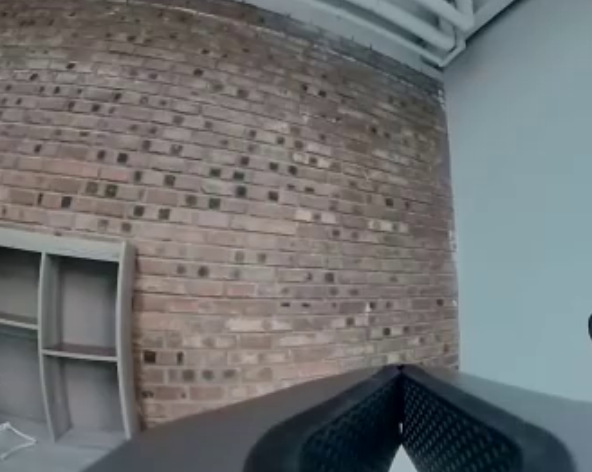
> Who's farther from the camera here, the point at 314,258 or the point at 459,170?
point at 459,170
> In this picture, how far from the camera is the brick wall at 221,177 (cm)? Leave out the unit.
102.7
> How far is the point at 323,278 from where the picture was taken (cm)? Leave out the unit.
105.1
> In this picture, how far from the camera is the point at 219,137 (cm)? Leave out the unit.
104.8
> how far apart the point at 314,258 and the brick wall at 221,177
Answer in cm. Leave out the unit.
45.3
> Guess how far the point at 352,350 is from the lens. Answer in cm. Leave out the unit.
102.4
